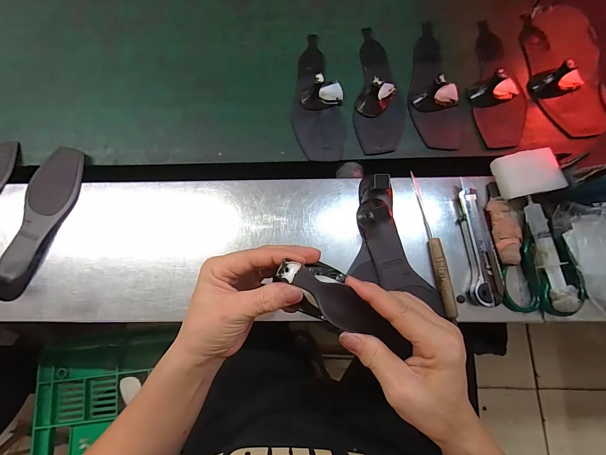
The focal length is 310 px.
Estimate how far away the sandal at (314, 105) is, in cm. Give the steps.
Opposite edges: (316, 34), (316, 161)
True span ≈ 19.8 cm
Apparent span = 161 - 34 = 127 px
Distance = focal length * true span / apparent span = 310 * 19.8 / 127 = 48.3 cm
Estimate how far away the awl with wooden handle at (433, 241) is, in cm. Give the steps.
Opposite edges: (414, 176), (447, 318)
True span ≈ 19.2 cm
Apparent span = sqrt((447 - 414)^2 + (318 - 176)^2) = 146 px
Distance = focal length * true span / apparent span = 310 * 19.2 / 146 = 40.8 cm
